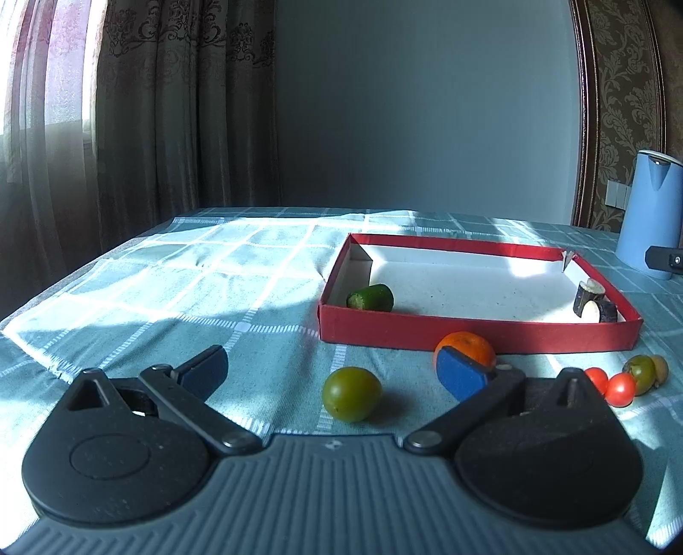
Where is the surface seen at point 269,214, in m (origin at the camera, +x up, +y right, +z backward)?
(0.116, -0.132, -0.646)

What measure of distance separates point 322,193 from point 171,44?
0.857m

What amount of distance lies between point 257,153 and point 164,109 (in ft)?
1.833

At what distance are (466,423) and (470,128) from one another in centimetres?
120.1

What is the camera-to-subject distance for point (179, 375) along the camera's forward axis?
9.4 cm

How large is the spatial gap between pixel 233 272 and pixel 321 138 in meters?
1.029

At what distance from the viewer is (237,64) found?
3.320 ft

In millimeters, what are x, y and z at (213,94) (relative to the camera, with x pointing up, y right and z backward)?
(583, -395, -883)

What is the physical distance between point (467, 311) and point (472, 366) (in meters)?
0.200

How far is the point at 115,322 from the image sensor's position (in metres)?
0.257

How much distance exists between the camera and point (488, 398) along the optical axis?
0.074 metres

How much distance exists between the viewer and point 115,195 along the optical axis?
0.737 metres

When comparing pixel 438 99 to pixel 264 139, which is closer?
pixel 438 99

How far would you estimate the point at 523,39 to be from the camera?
2.583 feet

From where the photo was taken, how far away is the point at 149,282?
0.341 metres

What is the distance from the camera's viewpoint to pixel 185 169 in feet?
2.793

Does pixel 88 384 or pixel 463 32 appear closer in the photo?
pixel 88 384

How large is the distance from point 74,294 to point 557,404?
457mm

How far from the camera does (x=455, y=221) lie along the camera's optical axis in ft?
1.989

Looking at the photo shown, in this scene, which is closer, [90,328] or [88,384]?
[88,384]

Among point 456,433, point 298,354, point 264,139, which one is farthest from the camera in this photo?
point 264,139

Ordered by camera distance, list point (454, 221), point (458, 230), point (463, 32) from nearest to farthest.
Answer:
point (458, 230) → point (454, 221) → point (463, 32)

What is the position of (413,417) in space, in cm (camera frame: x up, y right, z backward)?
(-9.0, 5.0, -17.6)
